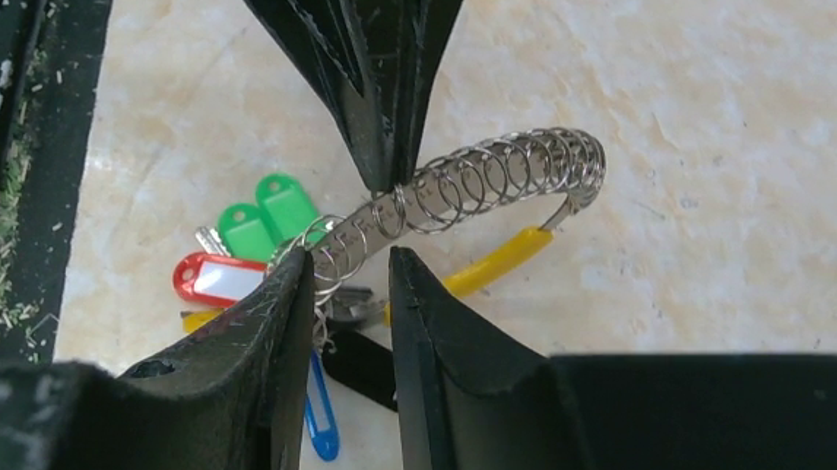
Which way should the camera pan to bring the red-capped key at pixel (215, 280) to the middle of the frame: left or right?
a: right
b: left
-> b
To nudge the long coiled silver spring with the gripper, which way should the gripper head, left or right, from the camera's view?
a: left
b: right
-> b
Which of the long coiled silver spring or the red-capped key at pixel (215, 280) would a right-to-left scan of the image pass over first?
a: the long coiled silver spring
b: the red-capped key
-> a
